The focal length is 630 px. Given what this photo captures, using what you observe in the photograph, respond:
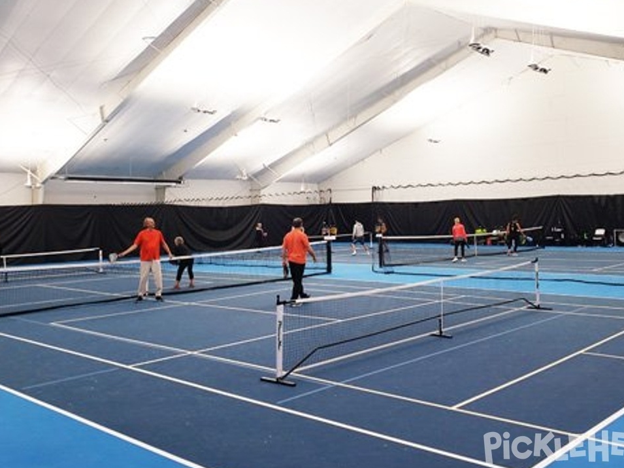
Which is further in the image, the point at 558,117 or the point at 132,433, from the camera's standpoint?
the point at 558,117

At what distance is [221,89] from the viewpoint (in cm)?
2423

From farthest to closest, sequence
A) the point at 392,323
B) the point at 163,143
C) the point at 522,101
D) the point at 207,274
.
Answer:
the point at 522,101 > the point at 163,143 > the point at 207,274 > the point at 392,323

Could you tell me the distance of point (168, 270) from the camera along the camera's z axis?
24128 mm

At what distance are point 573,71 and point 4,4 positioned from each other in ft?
85.6

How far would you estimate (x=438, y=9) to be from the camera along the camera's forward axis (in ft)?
76.0

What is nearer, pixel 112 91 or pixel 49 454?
pixel 49 454

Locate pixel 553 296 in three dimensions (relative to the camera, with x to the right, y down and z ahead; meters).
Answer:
(5.50, 1.42, 14.27)

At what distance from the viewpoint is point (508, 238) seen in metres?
25.4

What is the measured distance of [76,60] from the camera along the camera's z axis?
19244mm

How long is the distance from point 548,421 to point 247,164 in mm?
29560

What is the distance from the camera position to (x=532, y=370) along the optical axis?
7.81 m

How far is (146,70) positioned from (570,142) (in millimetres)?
21570

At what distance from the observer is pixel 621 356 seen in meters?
8.41

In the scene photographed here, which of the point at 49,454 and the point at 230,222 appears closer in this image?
the point at 49,454

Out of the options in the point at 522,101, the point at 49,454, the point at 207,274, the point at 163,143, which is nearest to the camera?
the point at 49,454

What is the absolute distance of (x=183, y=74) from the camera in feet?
72.5

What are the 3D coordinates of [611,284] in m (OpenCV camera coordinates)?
(7.64, 1.27, 15.92)

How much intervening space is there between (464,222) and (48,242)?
71.7ft

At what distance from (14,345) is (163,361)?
2.85 metres

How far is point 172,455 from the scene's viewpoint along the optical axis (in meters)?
5.33

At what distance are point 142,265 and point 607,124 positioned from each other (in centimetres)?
2502

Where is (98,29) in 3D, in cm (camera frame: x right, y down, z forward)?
(-608, -585, 1806)
